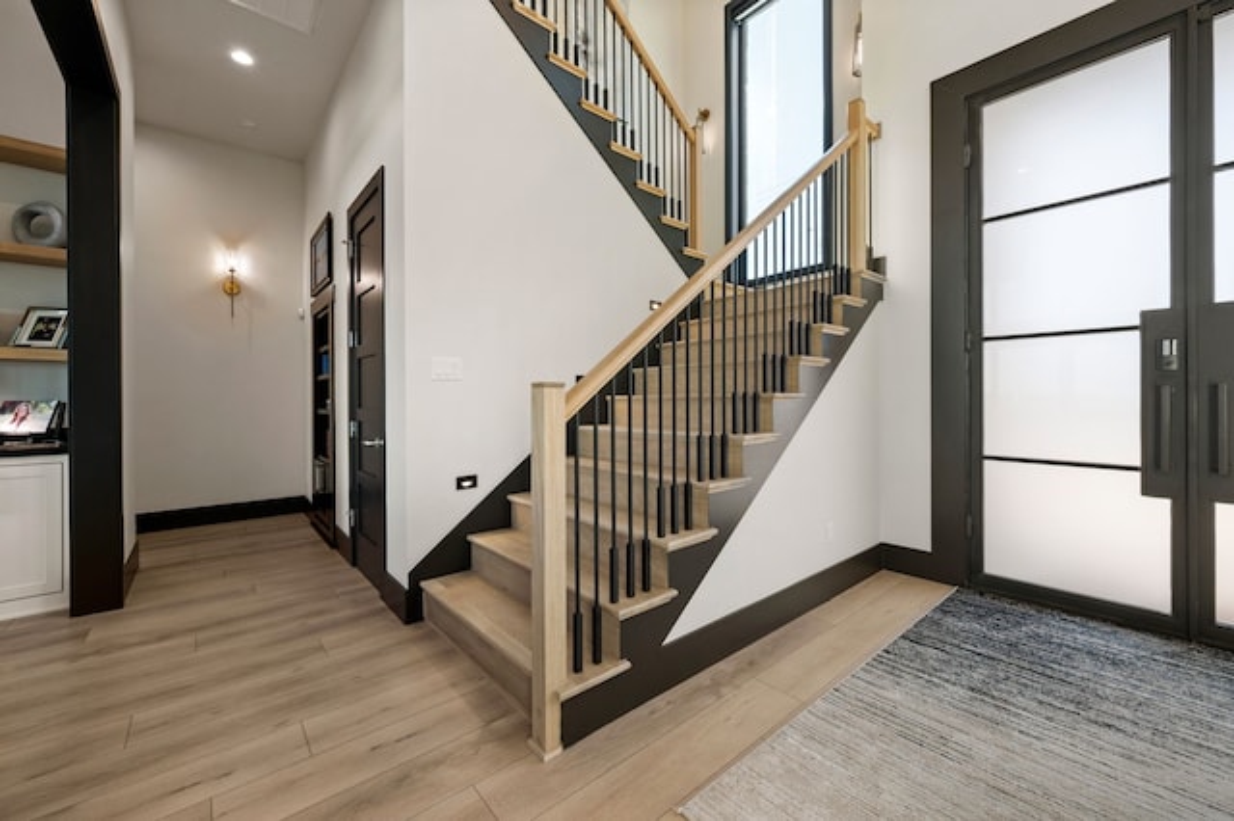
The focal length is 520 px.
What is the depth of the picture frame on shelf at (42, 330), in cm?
321.3
